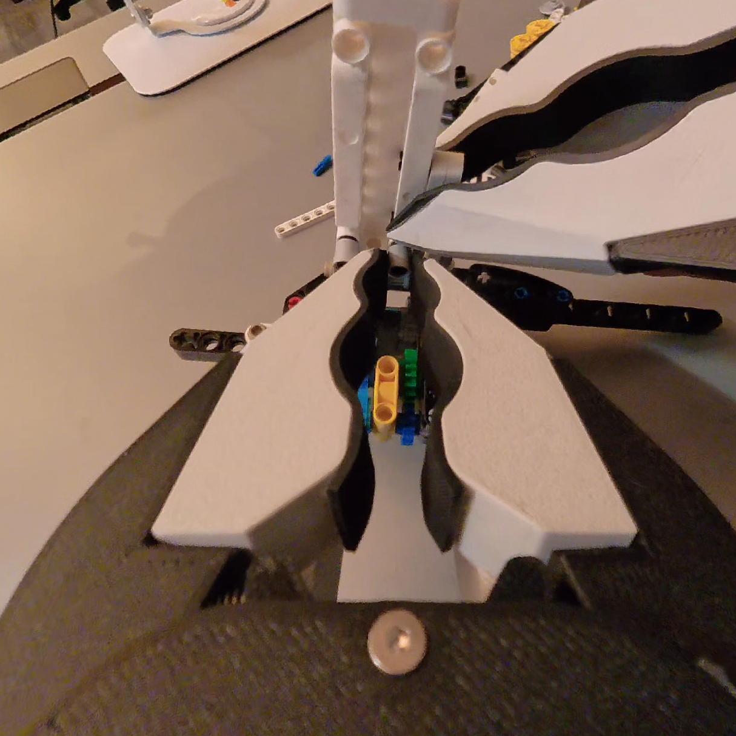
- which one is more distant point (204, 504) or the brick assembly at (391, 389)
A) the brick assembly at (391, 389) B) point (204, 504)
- A) the brick assembly at (391, 389)
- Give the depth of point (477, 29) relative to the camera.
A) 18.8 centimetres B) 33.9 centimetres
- B) 33.9 centimetres
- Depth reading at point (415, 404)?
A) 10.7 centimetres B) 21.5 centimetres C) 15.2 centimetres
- C) 15.2 centimetres
